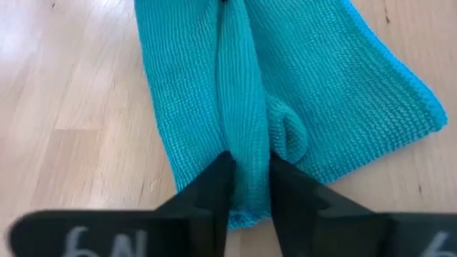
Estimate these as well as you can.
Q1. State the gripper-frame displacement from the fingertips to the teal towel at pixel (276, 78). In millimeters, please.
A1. Right: 16 mm, up: 37 mm, forward: 33 mm

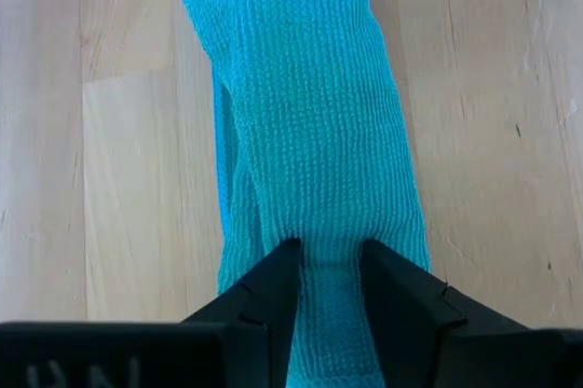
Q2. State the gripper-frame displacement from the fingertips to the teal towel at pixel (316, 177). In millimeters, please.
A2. Left: 5 mm, up: 25 mm, forward: 4 mm

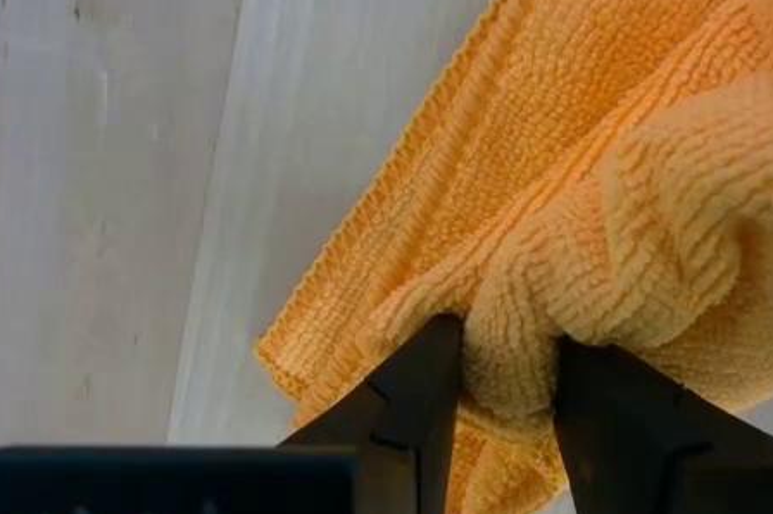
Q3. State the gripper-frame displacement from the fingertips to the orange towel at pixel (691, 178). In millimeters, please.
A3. Right: 26 mm, up: 36 mm, back: 13 mm

